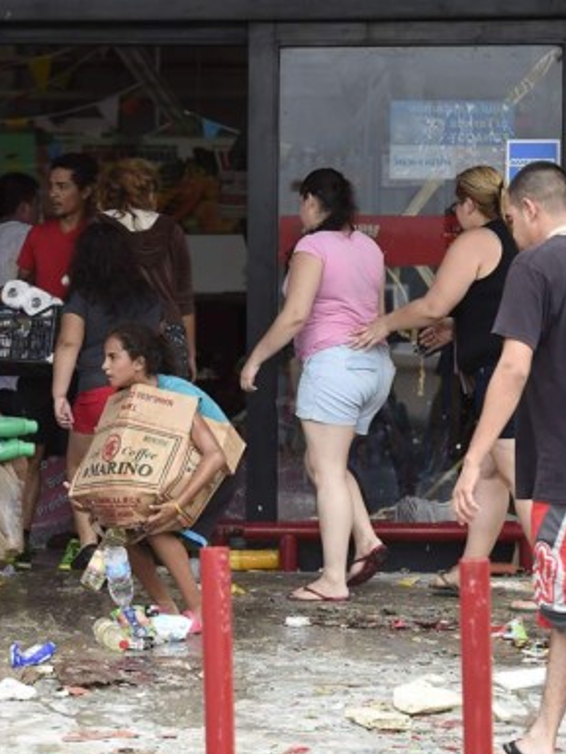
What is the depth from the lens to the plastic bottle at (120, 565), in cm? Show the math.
Edge pixels: (110, 530), (123, 609)
Real size across the view ≈ 32.7 cm
Apparent size = √((123 - 110)² + (609 - 530)²) = 80 px
Focal length ≈ 3440 px
Depth = focal length · real size / apparent size = 3440 · 32.7 / 80 = 1406.1 cm
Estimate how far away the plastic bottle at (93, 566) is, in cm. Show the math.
Edge pixels: (101, 546), (82, 585)
Real size across the view ≈ 18.2 cm
Apparent size = √((101 - 82)² + (585 - 546)²) = 43 px
Depth = focal length · real size / apparent size = 3440 · 18.2 / 43 = 1456.0 cm
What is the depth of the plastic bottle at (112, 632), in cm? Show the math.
Edge pixels: (93, 637), (130, 637)
Real size across the view ≈ 14.7 cm
Apparent size = 130 - 93 = 37 px
Depth = focal length · real size / apparent size = 3440 · 14.7 / 37 = 1366.7 cm
